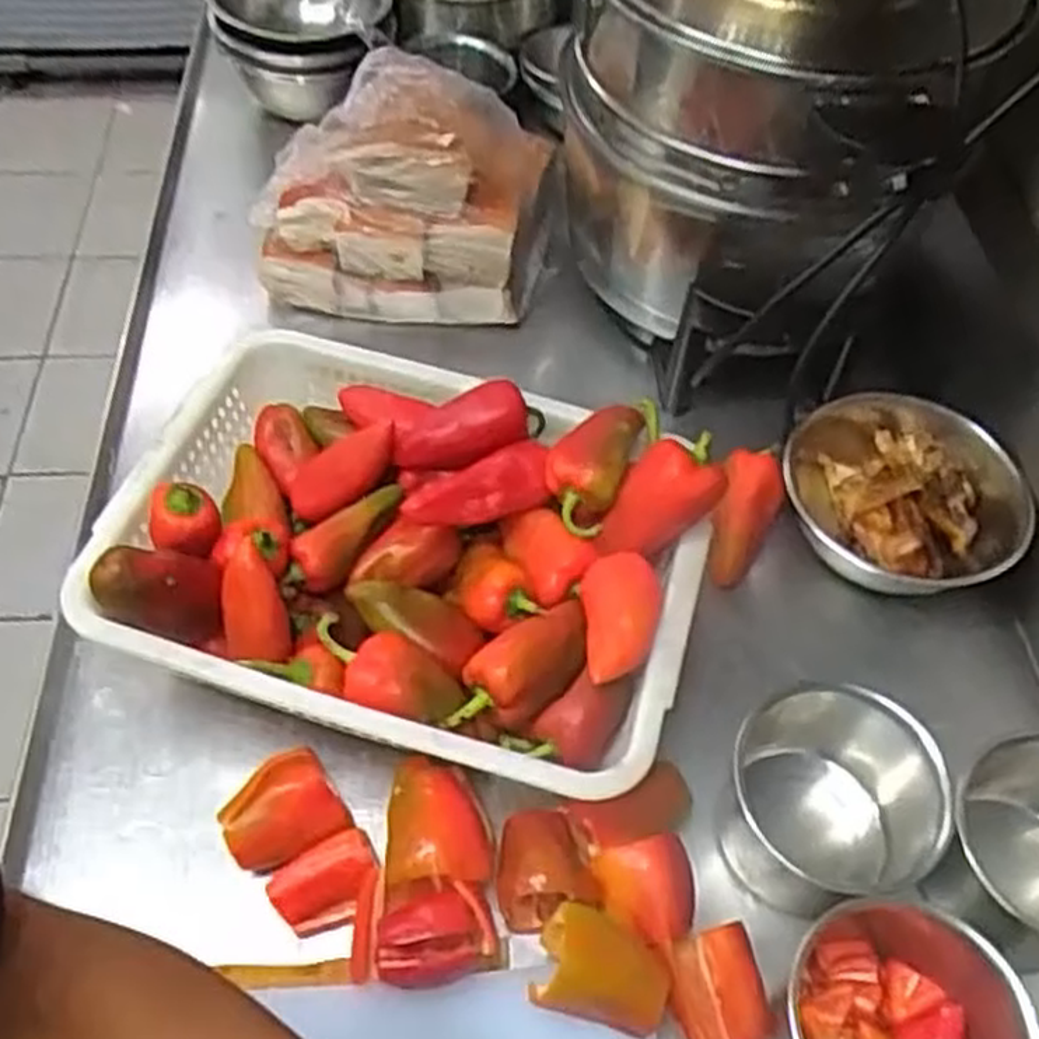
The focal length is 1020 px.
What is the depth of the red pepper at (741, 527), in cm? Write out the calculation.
Opposite edges: (761, 449), (730, 588)
Real size: about 10.4 cm
Apparent size = sqrt((761 - 730)^2 + (588 - 449)^2) = 142 px
Distance = focal length * real size / apparent size = 1020 * 10.4 / 142 = 74.7 cm
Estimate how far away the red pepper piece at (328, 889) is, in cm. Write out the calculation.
Opposite edges: (279, 915), (375, 854)
Real size: about 6.5 cm
Apparent size = sqrt((375 - 279)^2 + (915 - 854)^2) = 114 px
Distance = focal length * real size / apparent size = 1020 * 6.5 / 114 = 58.2 cm
